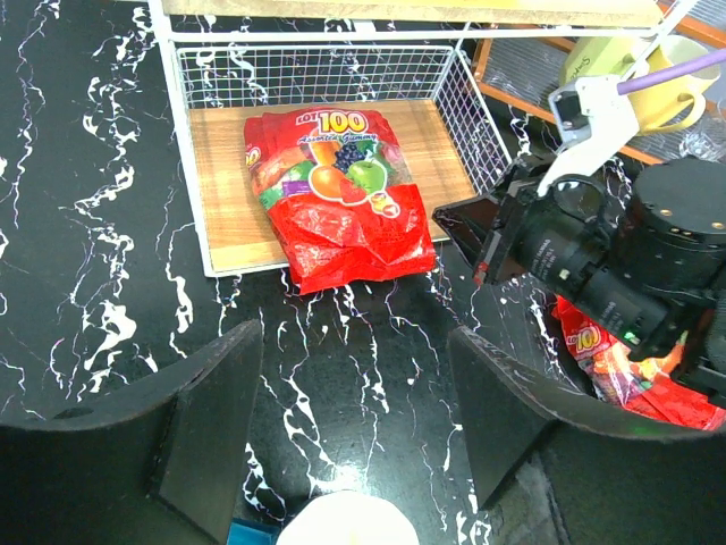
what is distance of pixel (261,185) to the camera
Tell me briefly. It's about 39.1 centimetres away.
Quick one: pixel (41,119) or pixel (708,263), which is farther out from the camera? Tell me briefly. My answer is pixel (41,119).
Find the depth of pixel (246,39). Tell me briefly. It's 21.0 centimetres away.
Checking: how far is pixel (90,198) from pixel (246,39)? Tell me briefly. Around 28.3 centimetres.
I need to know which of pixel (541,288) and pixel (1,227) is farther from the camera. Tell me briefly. Pixel (541,288) is the more distant one.
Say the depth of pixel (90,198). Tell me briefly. Depth: 40.7 centimetres.
